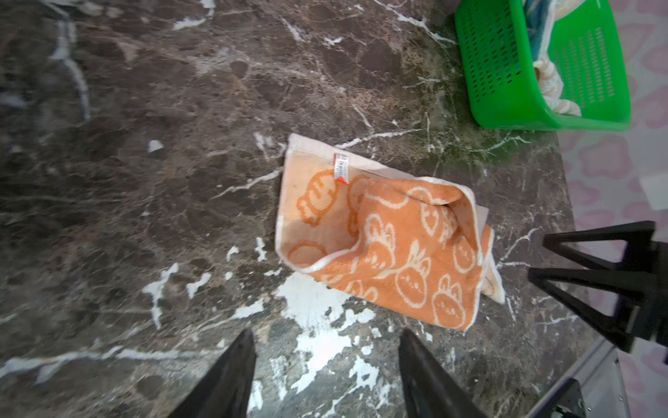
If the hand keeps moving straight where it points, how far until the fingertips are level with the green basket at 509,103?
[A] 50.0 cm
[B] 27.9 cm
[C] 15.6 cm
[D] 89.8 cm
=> B
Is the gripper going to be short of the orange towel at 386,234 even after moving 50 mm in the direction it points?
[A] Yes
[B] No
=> A
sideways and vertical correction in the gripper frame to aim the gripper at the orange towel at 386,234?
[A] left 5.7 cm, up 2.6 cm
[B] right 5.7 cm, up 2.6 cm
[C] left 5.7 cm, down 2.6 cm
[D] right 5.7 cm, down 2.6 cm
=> D
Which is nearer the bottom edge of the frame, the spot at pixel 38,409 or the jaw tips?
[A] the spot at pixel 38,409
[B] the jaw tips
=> A
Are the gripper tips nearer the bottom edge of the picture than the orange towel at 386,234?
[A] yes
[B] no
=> A
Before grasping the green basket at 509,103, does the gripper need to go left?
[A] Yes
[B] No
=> B
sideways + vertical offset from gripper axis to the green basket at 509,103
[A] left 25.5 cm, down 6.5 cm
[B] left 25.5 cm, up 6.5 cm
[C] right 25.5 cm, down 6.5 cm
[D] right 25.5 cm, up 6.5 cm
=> D
